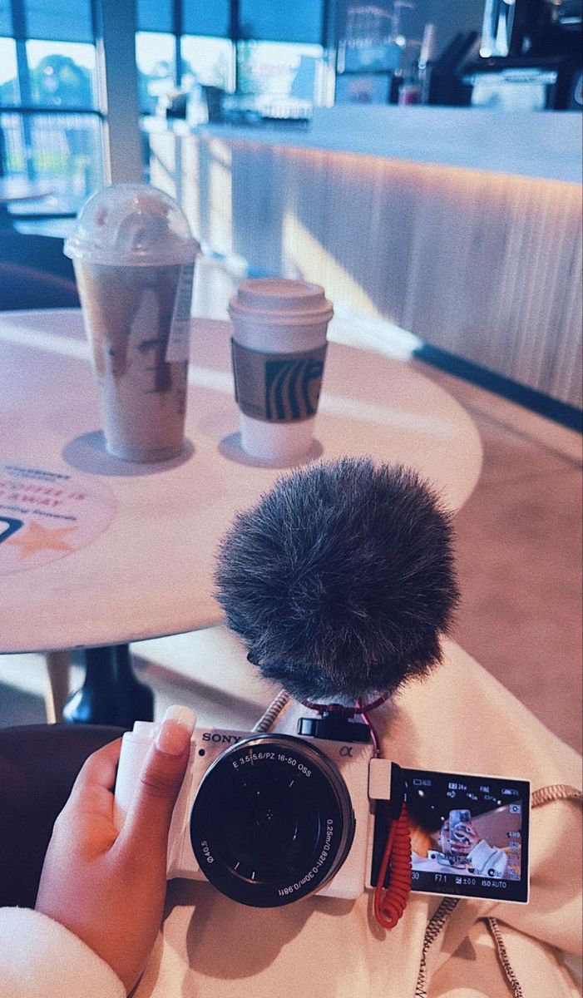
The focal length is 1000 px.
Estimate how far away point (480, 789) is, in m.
0.49
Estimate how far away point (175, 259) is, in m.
0.61
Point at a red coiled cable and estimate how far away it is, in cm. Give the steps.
Position in the image: (397, 874)
Endpoints: (387, 928), (403, 803)
Size in pixels = √((403 - 387)² + (928 - 803)²) = 126 px
Real size ≈ 5.9 cm
Distance = focal length × real size / size in pixels = 1000 × 5.9 / 126 = 46.8 cm
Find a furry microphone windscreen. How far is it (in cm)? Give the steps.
Position in the image: (342, 580)
Endpoints: (282, 684), (403, 468)
Size in pixels = √((403 - 282)² + (684 - 468)²) = 248 px
Real size ≈ 10.7 cm
Distance = focal length × real size / size in pixels = 1000 × 10.7 / 248 = 43.1 cm
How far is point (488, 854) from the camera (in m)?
0.48
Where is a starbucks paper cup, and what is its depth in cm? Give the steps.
Position in the image: (279, 363)
Endpoints: (277, 459), (279, 278)
Size in pixels = √((279 - 277)² + (459 - 278)²) = 181 px
Real size ≈ 11.9 cm
Distance = focal length × real size / size in pixels = 1000 × 11.9 / 181 = 65.7 cm
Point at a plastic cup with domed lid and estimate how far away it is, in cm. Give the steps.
Position in the image: (135, 315)
Endpoints: (125, 184), (148, 461)
Size in pixels = √((148 - 125)² + (461 - 184)²) = 278 px
Real size ≈ 17.7 cm
Distance = focal length × real size / size in pixels = 1000 × 17.7 / 278 = 63.7 cm
